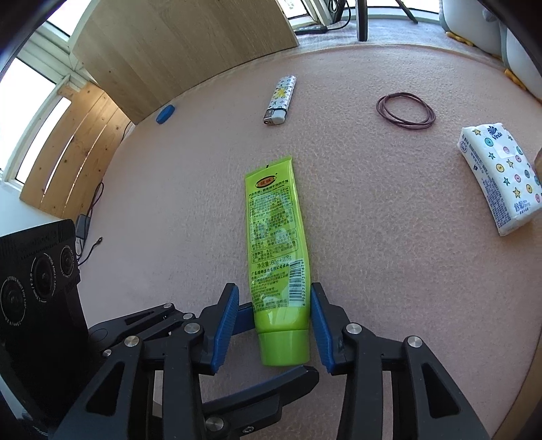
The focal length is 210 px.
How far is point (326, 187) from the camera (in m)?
0.146
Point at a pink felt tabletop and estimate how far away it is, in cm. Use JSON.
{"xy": [390, 271], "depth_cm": 11.0}
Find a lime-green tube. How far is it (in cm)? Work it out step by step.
Location: (276, 230)
Endpoints: (248, 264), (309, 260)
Apparent size = √((309 − 248)² + (264 − 260)²) = 61 px
Actual size ≈ 4.0 cm
Distance = focal length × actual size ÷ apparent size = 210 × 4.0 ÷ 61 = 13.8 cm
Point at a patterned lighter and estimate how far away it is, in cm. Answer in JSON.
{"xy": [280, 100], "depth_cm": 18.8}
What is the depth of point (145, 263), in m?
0.222
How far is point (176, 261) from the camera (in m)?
0.194
